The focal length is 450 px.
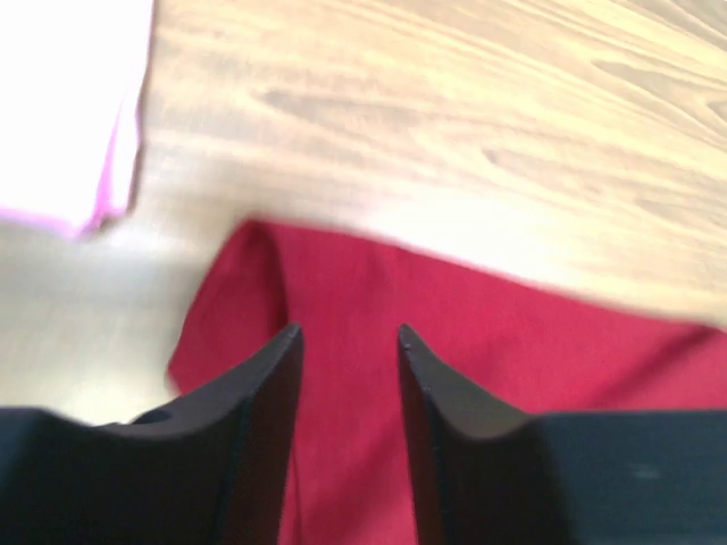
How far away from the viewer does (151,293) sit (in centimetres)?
19.8

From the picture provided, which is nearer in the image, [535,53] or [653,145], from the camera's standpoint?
[535,53]

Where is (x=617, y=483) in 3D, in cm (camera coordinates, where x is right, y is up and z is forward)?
(1.7, -1.4, 3.0)

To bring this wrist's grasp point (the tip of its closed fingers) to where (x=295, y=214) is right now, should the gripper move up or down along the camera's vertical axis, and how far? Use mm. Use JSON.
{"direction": "up", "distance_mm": 49}

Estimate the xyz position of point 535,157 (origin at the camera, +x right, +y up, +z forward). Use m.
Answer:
(0.097, 0.069, 0.253)

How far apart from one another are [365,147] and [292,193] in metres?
0.044

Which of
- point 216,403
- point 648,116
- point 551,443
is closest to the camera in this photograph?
point 551,443

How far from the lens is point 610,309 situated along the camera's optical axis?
280mm

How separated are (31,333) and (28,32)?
0.381 ft

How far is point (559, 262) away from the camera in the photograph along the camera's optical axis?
0.875 ft

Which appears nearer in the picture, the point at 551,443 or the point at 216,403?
the point at 551,443

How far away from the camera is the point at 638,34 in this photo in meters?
0.268

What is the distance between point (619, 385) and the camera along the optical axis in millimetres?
272

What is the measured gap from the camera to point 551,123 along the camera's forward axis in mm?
254

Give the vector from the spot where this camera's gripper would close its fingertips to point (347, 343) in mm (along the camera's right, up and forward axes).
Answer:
(-4, -15, 78)

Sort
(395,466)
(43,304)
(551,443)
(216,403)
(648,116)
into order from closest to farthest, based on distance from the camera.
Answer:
(551,443) < (216,403) < (43,304) < (395,466) < (648,116)

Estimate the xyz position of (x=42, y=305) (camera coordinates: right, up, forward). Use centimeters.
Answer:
(-13.6, -1.2, 18.5)

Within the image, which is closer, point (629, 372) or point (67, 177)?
point (67, 177)

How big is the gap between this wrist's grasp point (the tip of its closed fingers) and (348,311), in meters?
0.076

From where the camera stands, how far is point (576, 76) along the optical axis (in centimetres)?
25.6

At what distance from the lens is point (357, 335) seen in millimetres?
228

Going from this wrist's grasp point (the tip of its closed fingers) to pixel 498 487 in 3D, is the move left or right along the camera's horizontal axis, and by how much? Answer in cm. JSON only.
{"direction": "right", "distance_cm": 2.0}

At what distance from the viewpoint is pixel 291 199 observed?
8.37 inches

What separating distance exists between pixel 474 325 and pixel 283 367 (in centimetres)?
15.5

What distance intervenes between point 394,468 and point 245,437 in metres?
0.181

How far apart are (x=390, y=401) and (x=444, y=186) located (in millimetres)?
118

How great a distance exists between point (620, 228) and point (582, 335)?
7.4 cm
